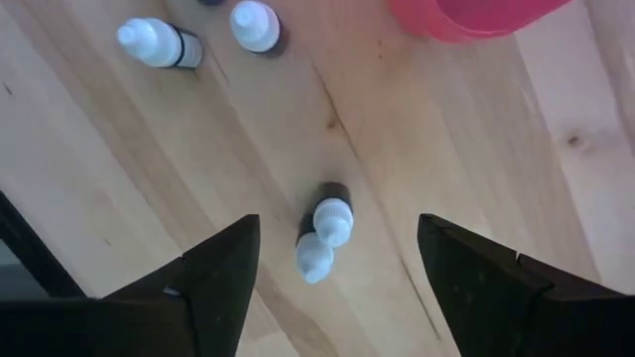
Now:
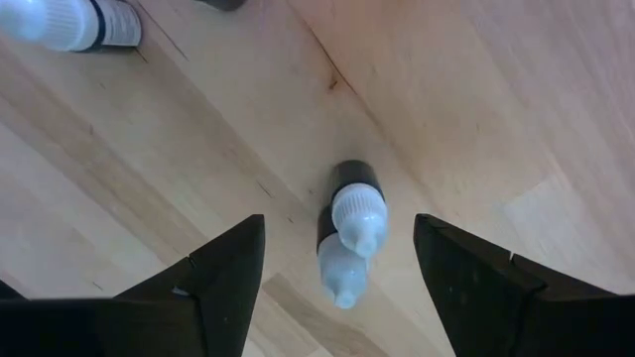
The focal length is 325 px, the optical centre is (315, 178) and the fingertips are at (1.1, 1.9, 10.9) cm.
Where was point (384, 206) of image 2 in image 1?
[352, 218]
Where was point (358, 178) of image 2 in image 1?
[338, 196]
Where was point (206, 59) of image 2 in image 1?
[244, 88]
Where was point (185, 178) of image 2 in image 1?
[204, 170]
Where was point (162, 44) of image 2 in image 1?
[213, 69]
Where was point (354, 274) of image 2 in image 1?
[322, 260]
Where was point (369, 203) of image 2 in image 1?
[343, 213]
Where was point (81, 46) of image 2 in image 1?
[166, 64]
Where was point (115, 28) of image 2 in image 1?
[188, 55]
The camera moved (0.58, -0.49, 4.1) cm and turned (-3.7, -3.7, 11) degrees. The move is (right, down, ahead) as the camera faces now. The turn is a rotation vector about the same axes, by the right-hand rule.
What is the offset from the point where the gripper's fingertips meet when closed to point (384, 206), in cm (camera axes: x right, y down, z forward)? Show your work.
In image 1: (352, 218)
Lens distortion: small
With the camera's turn undone = (352, 218) rotated by (3.7, 3.7, -11) degrees = (378, 187)
Disparity in y = 187 - 206 = -19 px
Pixels from centre = 187 - 178 = 9 px
Depth = (focal length * move down - pixels from centre * move ahead) / disparity = (325 * (-0.49) - 9 * 4.1) / (-19) = (-159.25 - 36.9) / (-19) = -196.15 / (-19) = 10.3 cm
Right of the camera = (x - centre x) * depth / focal length = (384 - 315) * 10.3 / 325 = 2.2 cm
Down from the camera = (y - centre y) * depth / focal length = (206 - 178) * 10.3 / 325 = 0.9 cm
Offset = (right, down, depth) - fingertips = (2.2, 0.9, 10.3) - (1.1, 1.9, 10.9) = (1.1, -1.0, -0.6) cm
Between the fingers? maybe
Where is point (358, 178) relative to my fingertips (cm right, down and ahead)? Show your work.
In image 1: (338, 196)
Lens distortion: small
With the camera's turn undone = (338, 196) rotated by (3.7, 3.7, -11) degrees = (360, 168)
Disparity in y = 168 - 178 = -10 px
Pixels from centre = 168 - 178 = -10 px
Depth = (focal length * move down - pixels from centre * move ahead) / disparity = (325 * (-0.49) - (-10) * 4.1) / (-10) = (-159.25 - (-41)) / (-10) = -118.25 / (-10) = 11.8 cm
Right of the camera = (x - centre x) * depth / focal length = (358 - 315) * 11.8 / 325 = 1.6 cm
Down from the camera = (y - centre y) * depth / focal length = (178 - 178) * 11.8 / 325 = 0.0 cm
Offset = (right, down, depth) - fingertips = (1.6, 0.0, 11.8) - (1.1, 1.9, 10.9) = (0.5, -1.9, 0.9) cm
Between the fingers? maybe
